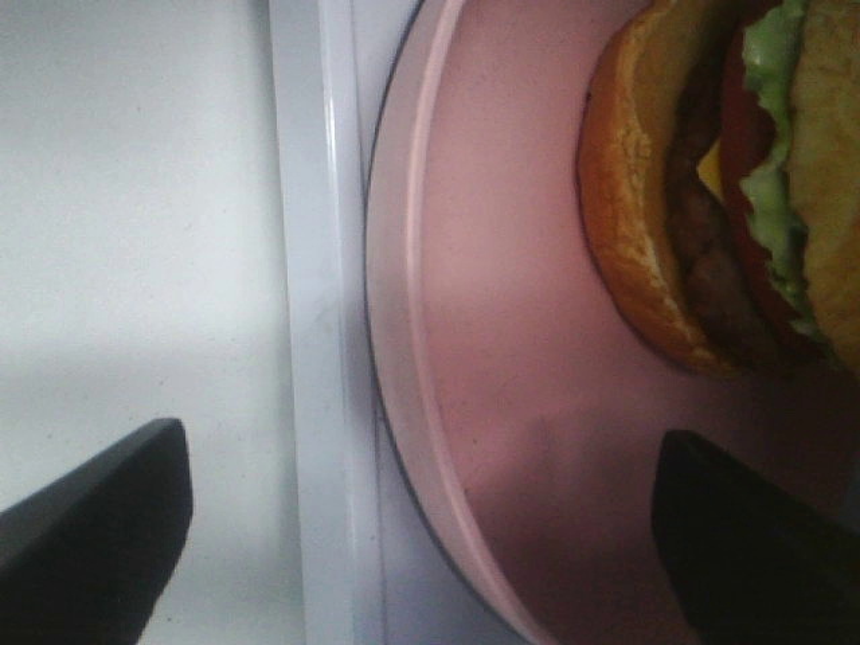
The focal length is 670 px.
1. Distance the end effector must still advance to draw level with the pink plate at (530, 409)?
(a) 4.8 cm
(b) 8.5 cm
(a) 4.8 cm
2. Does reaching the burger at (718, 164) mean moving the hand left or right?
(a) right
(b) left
(a) right
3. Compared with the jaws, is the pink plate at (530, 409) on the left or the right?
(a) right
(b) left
(a) right
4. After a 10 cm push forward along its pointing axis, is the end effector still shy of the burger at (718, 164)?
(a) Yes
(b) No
(b) No
